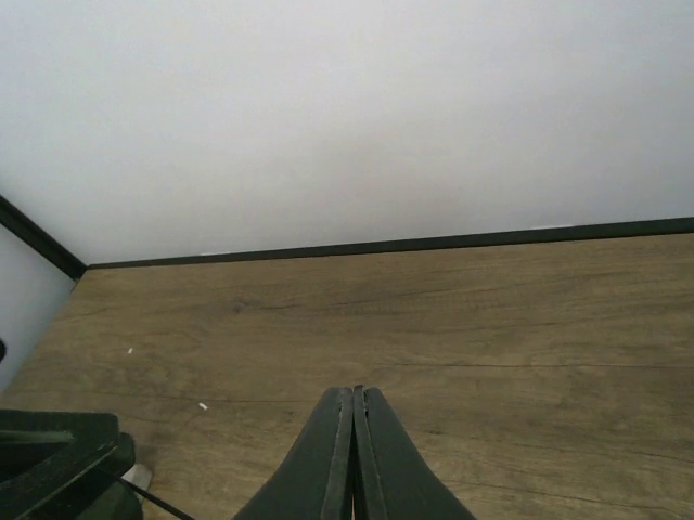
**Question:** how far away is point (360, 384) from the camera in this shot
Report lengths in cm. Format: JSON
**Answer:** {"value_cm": 49.0}

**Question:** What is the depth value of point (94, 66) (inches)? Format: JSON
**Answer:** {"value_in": 19.2}

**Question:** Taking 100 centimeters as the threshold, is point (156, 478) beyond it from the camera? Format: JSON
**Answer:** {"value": false}

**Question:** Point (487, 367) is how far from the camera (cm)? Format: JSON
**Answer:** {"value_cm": 45.7}

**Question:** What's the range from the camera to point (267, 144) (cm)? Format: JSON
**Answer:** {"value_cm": 53.7}

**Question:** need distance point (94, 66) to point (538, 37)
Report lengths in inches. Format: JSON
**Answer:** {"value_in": 18.9}

